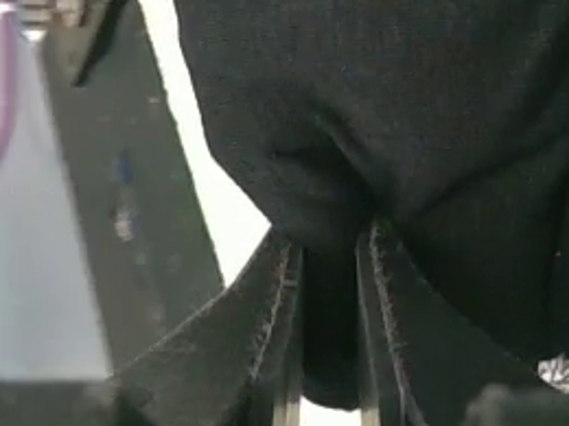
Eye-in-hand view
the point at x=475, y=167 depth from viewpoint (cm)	12.0
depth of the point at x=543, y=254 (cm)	12.6
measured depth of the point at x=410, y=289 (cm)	10.7
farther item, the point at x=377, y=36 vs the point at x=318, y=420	point at x=318, y=420
